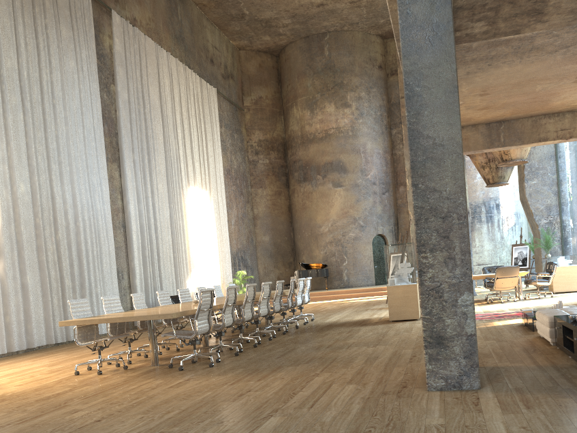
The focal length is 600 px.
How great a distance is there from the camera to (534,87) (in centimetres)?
1021

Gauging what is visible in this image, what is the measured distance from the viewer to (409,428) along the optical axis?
12.7ft

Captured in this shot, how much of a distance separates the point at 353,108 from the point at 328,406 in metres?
23.4

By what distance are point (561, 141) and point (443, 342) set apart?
8.74 meters

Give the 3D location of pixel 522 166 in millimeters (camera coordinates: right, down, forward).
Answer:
(7202, -1532, 18679)

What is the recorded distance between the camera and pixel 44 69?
1385 cm

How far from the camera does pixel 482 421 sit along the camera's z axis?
12.7ft

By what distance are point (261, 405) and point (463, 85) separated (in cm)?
671

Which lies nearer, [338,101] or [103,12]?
[103,12]

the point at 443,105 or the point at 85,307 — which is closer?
the point at 443,105

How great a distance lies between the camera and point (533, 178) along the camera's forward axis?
18.2m

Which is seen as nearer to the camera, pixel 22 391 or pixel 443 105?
pixel 443 105

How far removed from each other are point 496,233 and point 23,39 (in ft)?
62.8

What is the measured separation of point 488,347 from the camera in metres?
7.24

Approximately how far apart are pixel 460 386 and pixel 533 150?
15.0 meters

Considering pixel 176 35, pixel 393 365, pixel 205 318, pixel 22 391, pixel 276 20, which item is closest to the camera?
pixel 393 365

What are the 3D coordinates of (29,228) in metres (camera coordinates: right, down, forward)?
(-5.32, 0.26, 12.51)

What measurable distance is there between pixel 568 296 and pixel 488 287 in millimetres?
2092

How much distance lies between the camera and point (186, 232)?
2003 centimetres

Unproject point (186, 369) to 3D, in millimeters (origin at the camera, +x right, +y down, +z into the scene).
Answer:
(-1320, 1969, 7559)

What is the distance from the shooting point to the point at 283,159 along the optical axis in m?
29.2

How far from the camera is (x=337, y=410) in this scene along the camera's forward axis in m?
4.56

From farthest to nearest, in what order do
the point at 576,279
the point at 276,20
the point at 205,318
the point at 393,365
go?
the point at 276,20 > the point at 576,279 > the point at 205,318 > the point at 393,365
